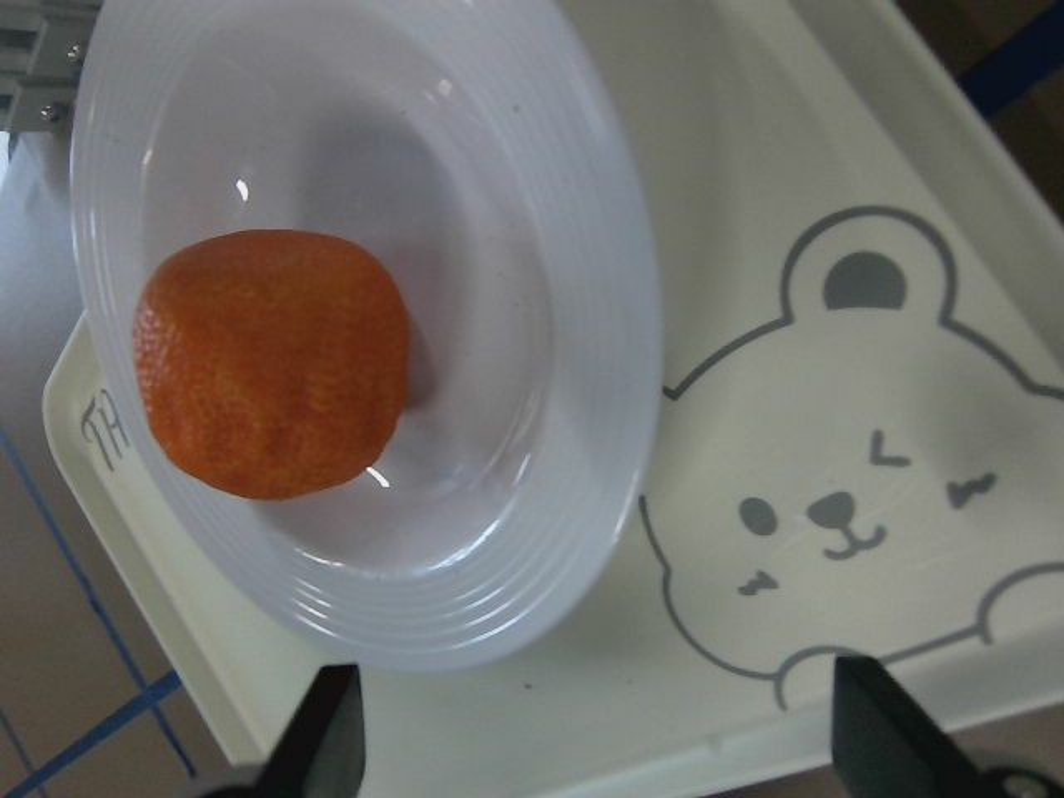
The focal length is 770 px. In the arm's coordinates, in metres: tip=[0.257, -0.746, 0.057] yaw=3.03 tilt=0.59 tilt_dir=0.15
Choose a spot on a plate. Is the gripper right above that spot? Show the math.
Plate: at (438, 133)
Going straight down, the gripper lands at: (699, 564)
Error right in the picture ≈ -0.075 m
Error up in the picture ≈ 0.114 m
Picture right, in the arm's axes = (cos(yaw), sin(yaw)) = (cos(3.03), sin(3.03)) = (-0.994, 0.111)
Picture up, in the arm's axes = (-sin(yaw), cos(yaw)) = (-0.111, -0.994)
Move = error right * picture right + error up * picture up = -0.075 * (-0.994, 0.111) + 0.114 * (-0.111, -0.994) = (0.062, -0.122) m
Goal = tip + move = (0.257, -0.746) + (0.062, -0.122) = (0.319, -0.868) m
Length of the move = sqrt(0.062^2 + (-0.122)^2) = 0.137 m
Lined up (within 0.02 m)? 0.137 >= 0.02, so no
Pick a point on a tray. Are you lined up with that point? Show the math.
Tray: at (858, 456)
Going straight down, the gripper lands at: (699, 564)
Error right in the picture ≈ 0.038 m
Error up in the picture ≈ 0.037 m
Picture right, in the arm's axes = (cos(yaw), sin(yaw)) = (cos(3.03), sin(3.03)) = (-0.994, 0.111)
Picture up, in the arm's axes = (-sin(yaw), cos(yaw)) = (-0.111, -0.994)
Move = error right * picture right + error up * picture up = 0.038 * (-0.994, 0.111) + 0.037 * (-0.111, -0.994) = (-0.042, -0.033) m
Goal = tip + move = (0.257, -0.746) + (-0.042, -0.033) = (0.215, -0.779) m
Length of the move = sqrt((-0.042)^2 + (-0.033)^2) = 0.053 m
Lined up (within 0.02 m)? 0.053 >= 0.02, so no
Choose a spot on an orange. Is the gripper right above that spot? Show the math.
Orange: at (271, 333)
Going straight down, the gripper lands at: (699, 564)
Error right in the picture ≈ -0.096 m
Error up in the picture ≈ 0.065 m
Picture right, in the arm's axes = (cos(yaw), sin(yaw)) = (cos(3.03), sin(3.03)) = (-0.994, 0.111)
Picture up, in the arm's axes = (-sin(yaw), cos(yaw)) = (-0.111, -0.994)
Move = error right * picture right + error up * picture up = -0.096 * (-0.994, 0.111) + 0.065 * (-0.111, -0.994) = (0.088, -0.075) m
Goal = tip + move = (0.257, -0.746) + (0.088, -0.075) = (0.345, -0.821) m
Length of the move = sqrt(0.088^2 + (-0.075)^2) = 0.116 m
Lined up (within 0.02 m)? 0.116 >= 0.02, so no
